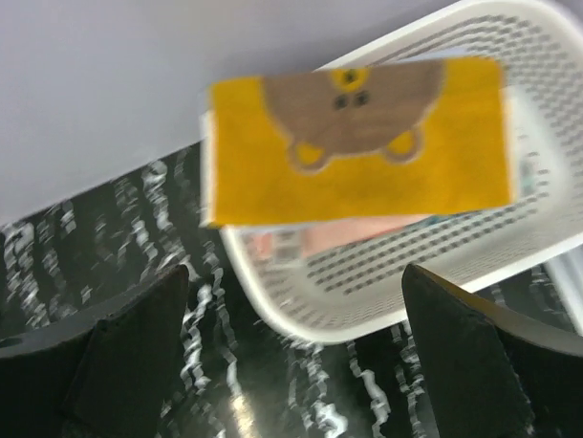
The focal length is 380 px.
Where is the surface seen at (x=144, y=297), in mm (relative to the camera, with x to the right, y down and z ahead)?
(-42, 23, 108)

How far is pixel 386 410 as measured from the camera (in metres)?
0.370

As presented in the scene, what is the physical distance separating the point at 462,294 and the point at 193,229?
15.18 inches

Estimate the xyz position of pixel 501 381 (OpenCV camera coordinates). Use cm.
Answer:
(4.4, 3.4, 7.7)

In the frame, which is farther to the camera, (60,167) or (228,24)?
(60,167)

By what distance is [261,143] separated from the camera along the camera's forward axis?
31.9 centimetres

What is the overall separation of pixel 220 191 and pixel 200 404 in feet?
0.839

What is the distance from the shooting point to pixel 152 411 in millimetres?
112

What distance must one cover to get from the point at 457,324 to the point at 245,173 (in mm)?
242

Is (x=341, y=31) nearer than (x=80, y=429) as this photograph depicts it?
No

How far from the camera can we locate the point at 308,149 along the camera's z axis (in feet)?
1.052

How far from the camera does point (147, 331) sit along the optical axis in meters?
0.109

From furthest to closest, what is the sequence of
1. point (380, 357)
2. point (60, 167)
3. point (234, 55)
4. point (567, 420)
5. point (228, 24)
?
point (60, 167)
point (380, 357)
point (234, 55)
point (228, 24)
point (567, 420)

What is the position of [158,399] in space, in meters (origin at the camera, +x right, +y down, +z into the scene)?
(-0.042, 0.057, 0.116)

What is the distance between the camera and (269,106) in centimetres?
32.0

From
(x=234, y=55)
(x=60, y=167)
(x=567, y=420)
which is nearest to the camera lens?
(x=567, y=420)

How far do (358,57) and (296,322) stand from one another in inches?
9.92

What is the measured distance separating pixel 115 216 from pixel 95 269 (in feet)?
0.231

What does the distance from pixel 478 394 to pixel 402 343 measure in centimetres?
31.2

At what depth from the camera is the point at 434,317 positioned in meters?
0.115

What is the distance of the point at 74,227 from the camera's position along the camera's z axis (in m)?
0.492

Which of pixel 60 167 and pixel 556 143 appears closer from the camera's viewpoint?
pixel 556 143

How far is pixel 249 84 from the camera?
320 mm
